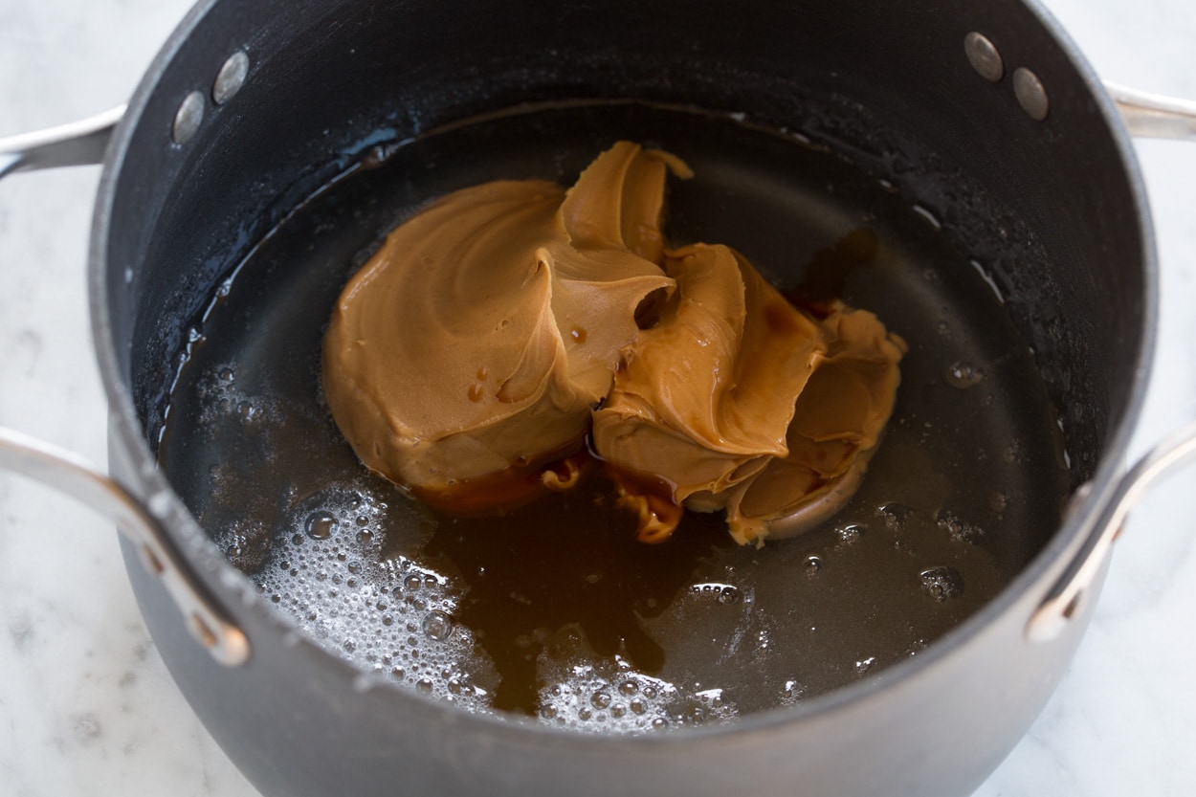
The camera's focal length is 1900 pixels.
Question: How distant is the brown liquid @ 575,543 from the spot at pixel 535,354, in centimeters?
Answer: ~4 centimeters

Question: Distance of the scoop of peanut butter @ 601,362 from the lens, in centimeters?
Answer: It's 41 centimeters away.

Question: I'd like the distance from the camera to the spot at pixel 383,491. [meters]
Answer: Close to 0.41 meters.

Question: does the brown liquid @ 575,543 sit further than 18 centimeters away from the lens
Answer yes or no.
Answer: Yes.

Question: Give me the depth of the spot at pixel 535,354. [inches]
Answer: The spot at pixel 535,354 sits about 16 inches away.

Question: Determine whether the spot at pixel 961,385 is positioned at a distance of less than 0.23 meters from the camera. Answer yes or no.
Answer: No.

